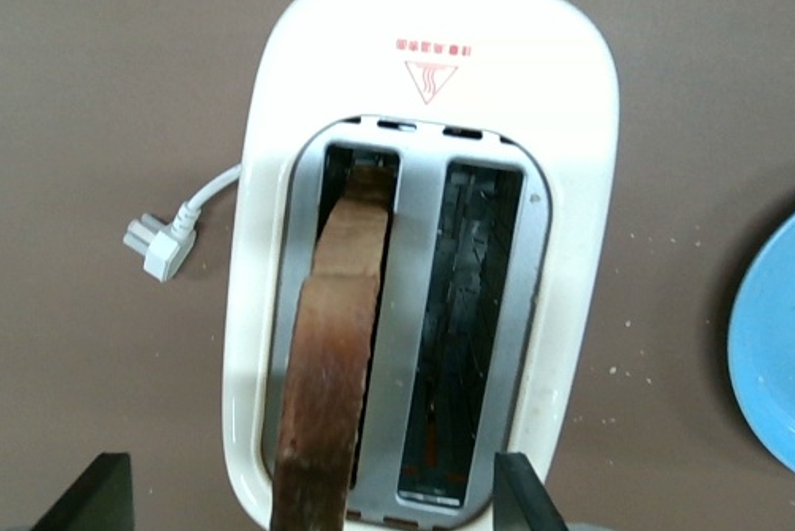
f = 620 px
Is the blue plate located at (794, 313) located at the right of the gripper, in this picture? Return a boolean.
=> True
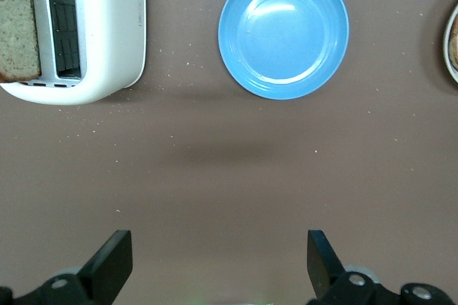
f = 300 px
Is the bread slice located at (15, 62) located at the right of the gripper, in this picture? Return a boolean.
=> False
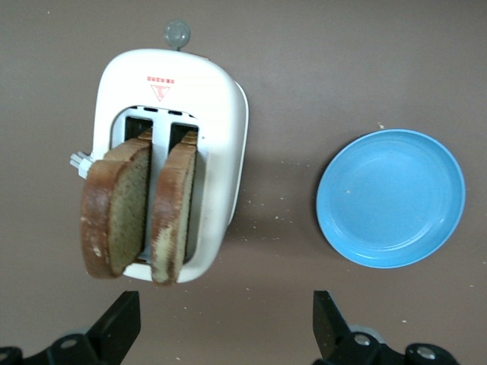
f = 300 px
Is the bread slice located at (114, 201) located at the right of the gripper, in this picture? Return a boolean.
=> False
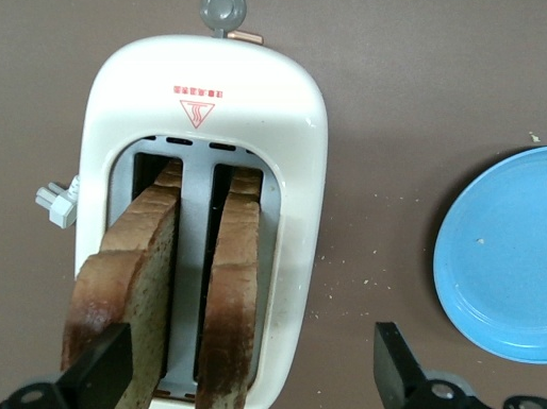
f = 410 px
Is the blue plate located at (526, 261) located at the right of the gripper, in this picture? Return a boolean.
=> True
